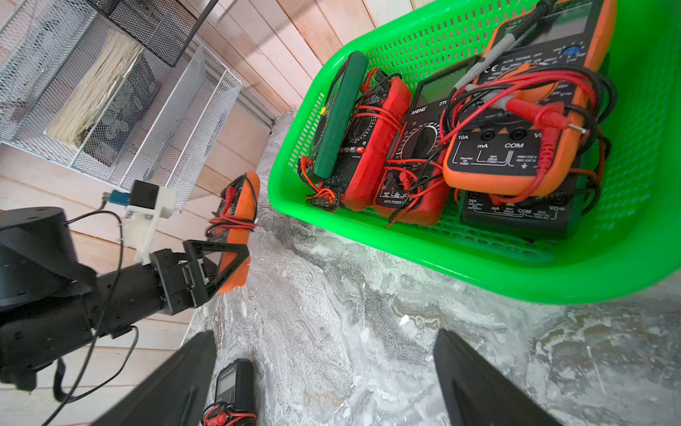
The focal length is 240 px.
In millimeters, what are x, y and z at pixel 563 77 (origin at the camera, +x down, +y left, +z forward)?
(-82, -158, 158)

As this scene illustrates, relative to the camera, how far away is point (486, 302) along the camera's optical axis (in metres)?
0.218

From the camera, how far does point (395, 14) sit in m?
0.386

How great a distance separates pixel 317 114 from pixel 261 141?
387mm

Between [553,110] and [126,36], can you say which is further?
[126,36]

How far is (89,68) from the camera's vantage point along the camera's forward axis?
0.396 metres

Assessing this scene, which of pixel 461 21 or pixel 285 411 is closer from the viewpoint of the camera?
pixel 461 21

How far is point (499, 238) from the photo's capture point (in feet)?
0.719

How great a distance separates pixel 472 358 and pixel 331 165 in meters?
0.259

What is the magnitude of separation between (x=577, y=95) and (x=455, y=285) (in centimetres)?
16.8

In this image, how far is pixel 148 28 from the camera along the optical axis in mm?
423

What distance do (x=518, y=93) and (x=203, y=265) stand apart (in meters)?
0.323

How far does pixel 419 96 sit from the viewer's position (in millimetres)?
309

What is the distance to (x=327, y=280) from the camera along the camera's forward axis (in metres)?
0.350

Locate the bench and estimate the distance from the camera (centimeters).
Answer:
(332, 323), 31.6 centimeters

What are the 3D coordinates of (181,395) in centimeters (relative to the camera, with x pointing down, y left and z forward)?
(5.3, 4.4, 7.2)

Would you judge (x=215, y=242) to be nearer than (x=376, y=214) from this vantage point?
Yes

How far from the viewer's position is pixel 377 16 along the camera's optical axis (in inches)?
15.84
